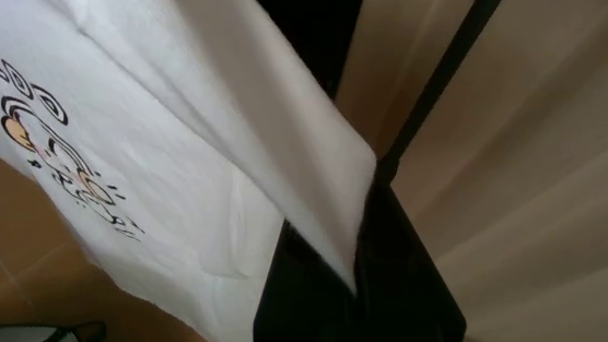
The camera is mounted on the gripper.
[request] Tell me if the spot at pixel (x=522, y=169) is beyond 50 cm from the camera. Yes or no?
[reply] yes
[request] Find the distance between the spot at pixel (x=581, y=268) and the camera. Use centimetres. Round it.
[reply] 71 cm, roughly.
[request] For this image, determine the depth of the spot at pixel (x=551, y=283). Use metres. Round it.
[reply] Estimated at 0.79 m.
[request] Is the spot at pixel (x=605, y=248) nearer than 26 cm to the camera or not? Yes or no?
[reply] no
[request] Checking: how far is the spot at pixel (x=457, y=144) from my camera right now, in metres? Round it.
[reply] 0.73 m, roughly.
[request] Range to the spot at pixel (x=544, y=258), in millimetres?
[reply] Around 761 mm.
